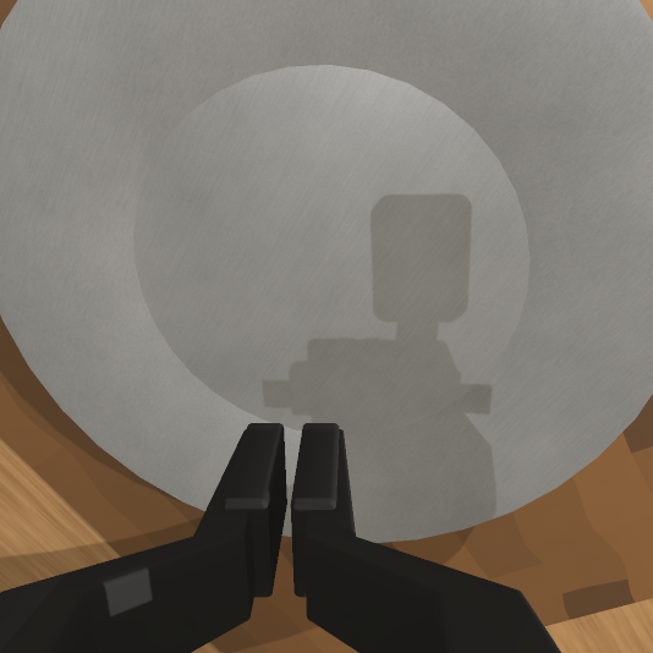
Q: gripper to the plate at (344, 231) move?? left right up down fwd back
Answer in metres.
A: 0.007 m to the right, 0.017 m up and 0.127 m forward
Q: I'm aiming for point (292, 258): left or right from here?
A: Left
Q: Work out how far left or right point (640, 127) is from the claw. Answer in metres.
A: 0.100 m to the right
